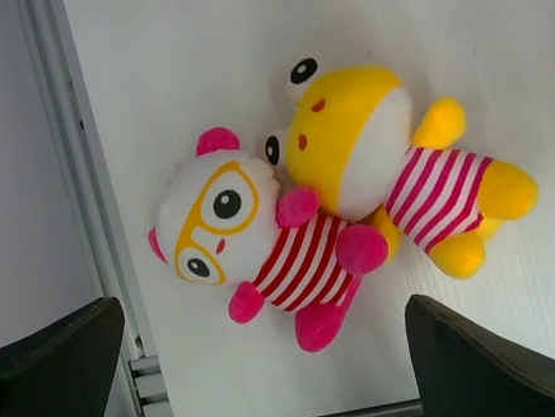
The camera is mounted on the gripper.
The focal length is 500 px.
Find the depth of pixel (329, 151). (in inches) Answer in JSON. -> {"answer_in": 14.3}
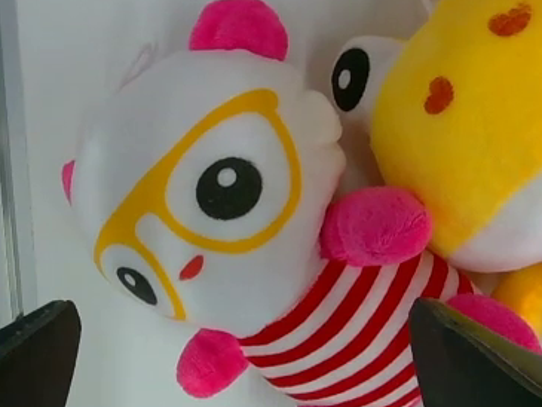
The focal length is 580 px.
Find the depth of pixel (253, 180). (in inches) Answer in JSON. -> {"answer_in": 7.5}
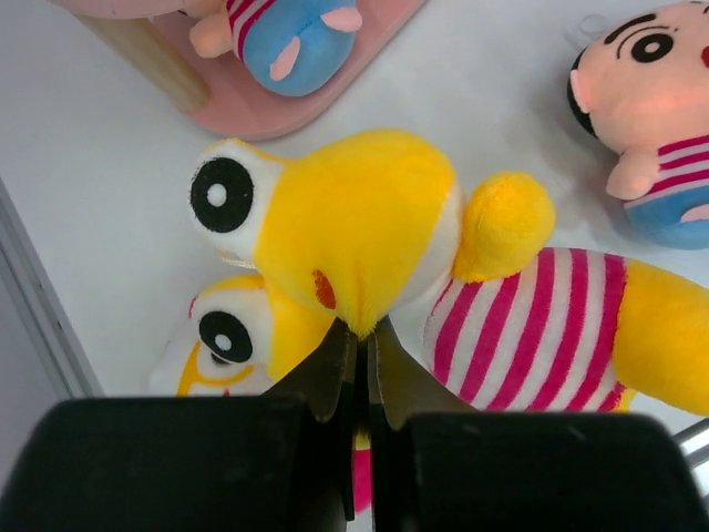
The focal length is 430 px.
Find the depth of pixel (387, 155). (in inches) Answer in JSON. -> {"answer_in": 5.0}
